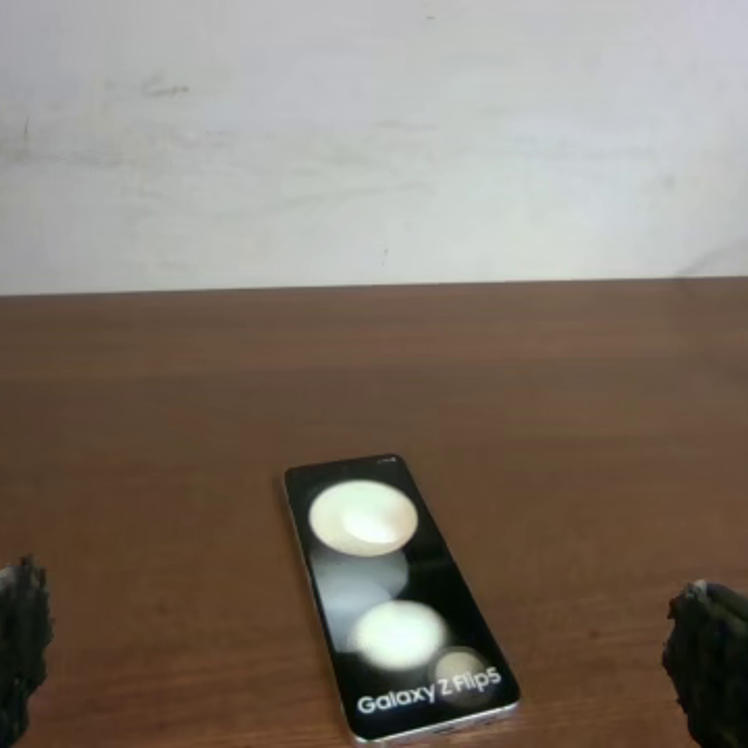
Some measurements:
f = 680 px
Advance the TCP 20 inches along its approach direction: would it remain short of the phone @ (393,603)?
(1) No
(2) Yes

(1)

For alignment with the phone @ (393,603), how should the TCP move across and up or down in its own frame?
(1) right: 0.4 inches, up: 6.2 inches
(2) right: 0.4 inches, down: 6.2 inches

(2)

